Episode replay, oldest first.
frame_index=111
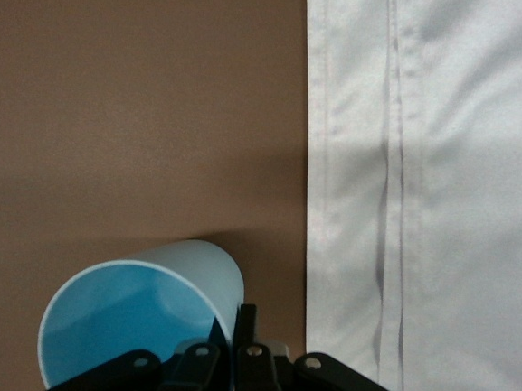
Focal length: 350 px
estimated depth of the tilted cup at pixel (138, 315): 19.0 cm
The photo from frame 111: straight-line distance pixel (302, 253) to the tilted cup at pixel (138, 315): 9.9 cm
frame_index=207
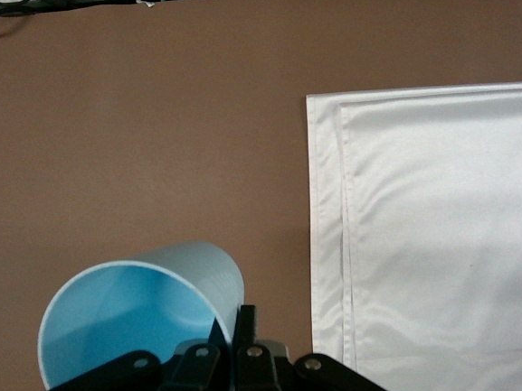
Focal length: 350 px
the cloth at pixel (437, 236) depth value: 47.7 cm
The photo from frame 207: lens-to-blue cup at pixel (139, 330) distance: 18.5 cm
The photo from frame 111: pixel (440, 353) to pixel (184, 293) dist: 15.9 cm
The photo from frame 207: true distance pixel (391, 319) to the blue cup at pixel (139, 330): 39.4 cm
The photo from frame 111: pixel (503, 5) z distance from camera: 18.8 cm
